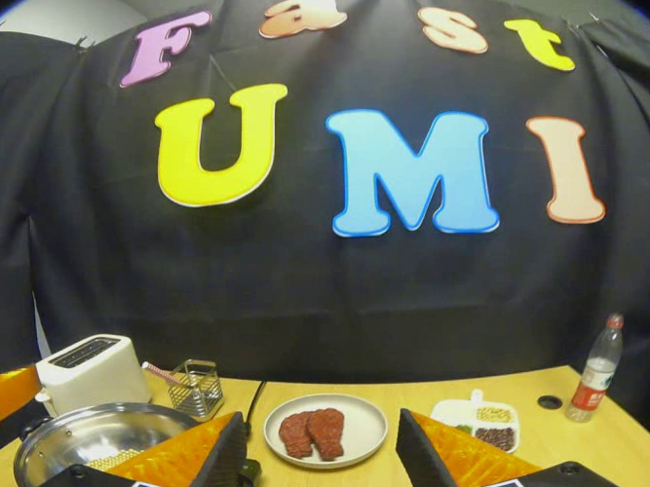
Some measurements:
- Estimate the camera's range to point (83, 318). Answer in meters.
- 0.655m.
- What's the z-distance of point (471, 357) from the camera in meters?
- 0.617m.
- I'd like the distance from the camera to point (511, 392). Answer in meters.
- 0.500m.
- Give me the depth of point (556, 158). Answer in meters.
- 0.573m.
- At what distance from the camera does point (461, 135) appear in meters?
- 0.608m.
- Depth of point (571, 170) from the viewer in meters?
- 0.567m.
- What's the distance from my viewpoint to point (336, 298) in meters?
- 0.652m.
